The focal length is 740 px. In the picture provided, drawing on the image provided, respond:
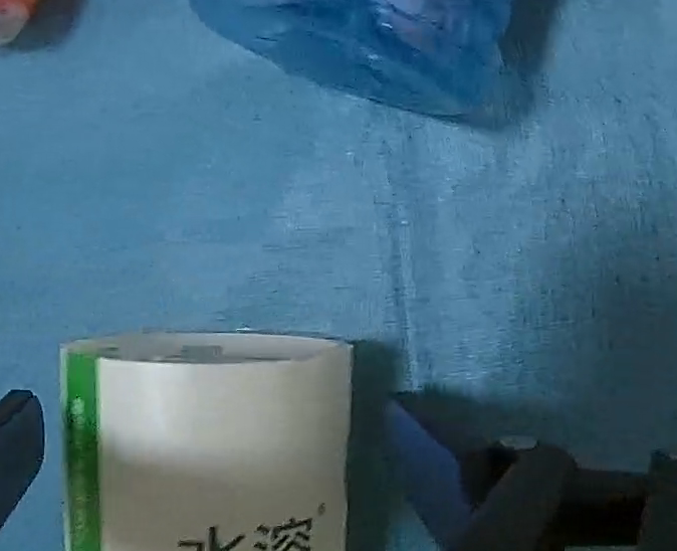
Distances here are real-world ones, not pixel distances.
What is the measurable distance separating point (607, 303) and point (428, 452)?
0.226 feet

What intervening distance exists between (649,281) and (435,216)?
5.2 cm

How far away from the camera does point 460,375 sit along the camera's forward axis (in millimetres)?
172

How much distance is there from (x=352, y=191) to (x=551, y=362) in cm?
6.2

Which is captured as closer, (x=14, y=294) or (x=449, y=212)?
(x=449, y=212)

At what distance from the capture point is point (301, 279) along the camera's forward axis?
18.3 cm

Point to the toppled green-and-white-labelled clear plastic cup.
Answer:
(211, 486)

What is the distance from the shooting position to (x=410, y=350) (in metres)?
0.175

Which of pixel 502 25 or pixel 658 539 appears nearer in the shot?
pixel 658 539

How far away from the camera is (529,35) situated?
165 mm

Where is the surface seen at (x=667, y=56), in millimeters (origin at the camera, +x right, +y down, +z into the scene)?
(78, -48, 156)

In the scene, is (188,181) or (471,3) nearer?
(471,3)

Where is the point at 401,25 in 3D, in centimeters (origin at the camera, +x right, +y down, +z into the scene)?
(1.2, -4.2, 12.2)

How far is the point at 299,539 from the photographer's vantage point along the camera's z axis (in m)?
0.136

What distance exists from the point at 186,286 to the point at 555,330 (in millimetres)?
94

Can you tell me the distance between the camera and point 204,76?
190 millimetres

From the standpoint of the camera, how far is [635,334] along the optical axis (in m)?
0.160

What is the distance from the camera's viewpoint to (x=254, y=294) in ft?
0.614
